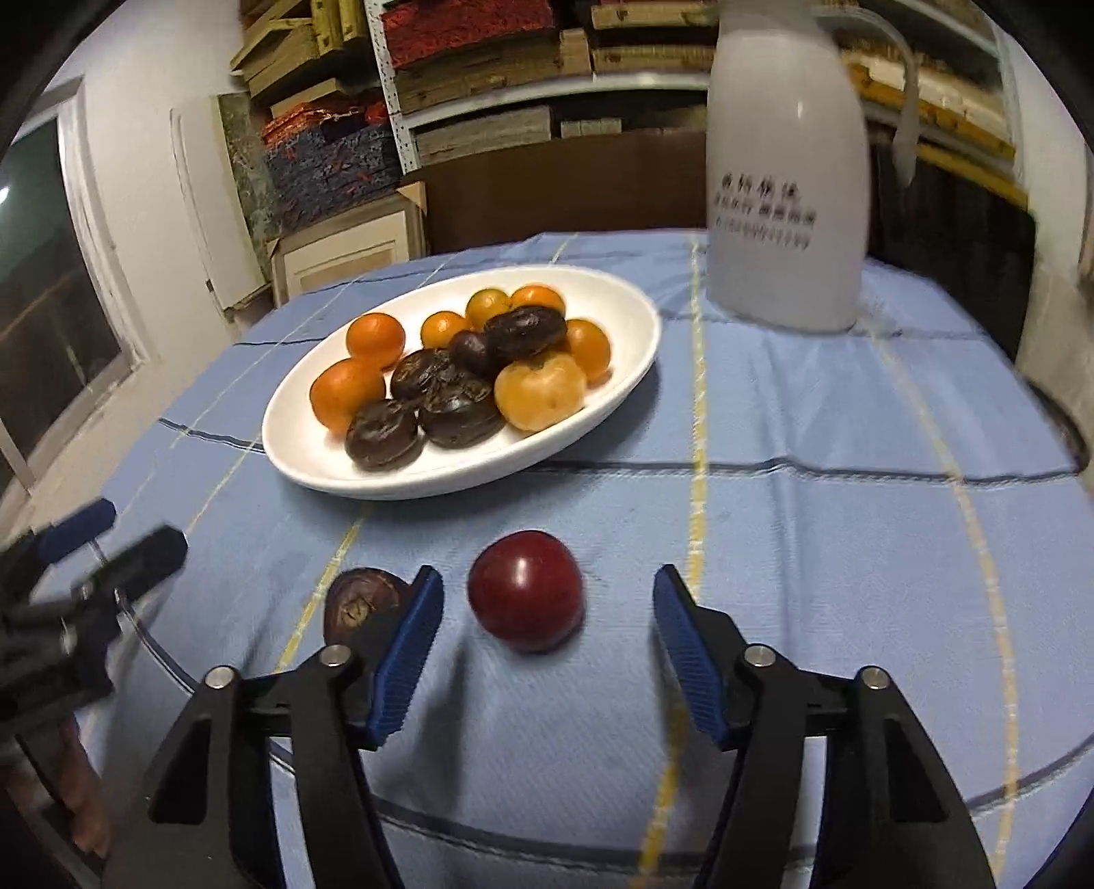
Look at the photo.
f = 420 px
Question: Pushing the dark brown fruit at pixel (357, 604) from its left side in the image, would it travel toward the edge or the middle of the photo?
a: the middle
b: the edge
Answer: a

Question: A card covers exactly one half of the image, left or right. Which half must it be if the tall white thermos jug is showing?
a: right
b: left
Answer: b

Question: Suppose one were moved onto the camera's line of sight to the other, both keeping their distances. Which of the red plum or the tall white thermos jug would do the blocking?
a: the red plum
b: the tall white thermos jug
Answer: a

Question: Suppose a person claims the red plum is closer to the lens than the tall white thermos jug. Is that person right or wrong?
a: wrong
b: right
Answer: b

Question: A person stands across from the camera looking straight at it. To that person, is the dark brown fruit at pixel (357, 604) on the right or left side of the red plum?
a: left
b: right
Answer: b

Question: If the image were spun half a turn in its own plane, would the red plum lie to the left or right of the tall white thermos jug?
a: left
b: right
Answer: b

